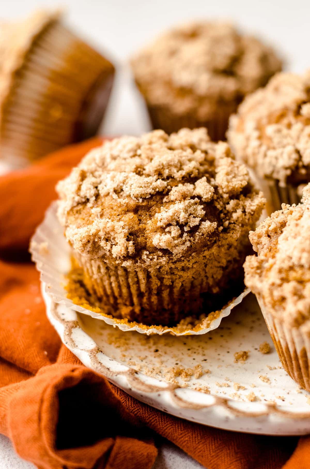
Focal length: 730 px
Q: For a two-finger grasp, how wide is the pumpkin muffin located at (x=160, y=225)? Measure in inches.
A: 2.7
Q: Tell me how far it is between the pleated paper liner located at (x=60, y=268) and the brown paper muffin liner located at (x=114, y=284). Measure in inches.
A: 1.4
Q: Compare the pumpkin muffin located at (x=160, y=225) with the pleated paper liner located at (x=60, y=268): which one is closer to the camera?
A: pumpkin muffin
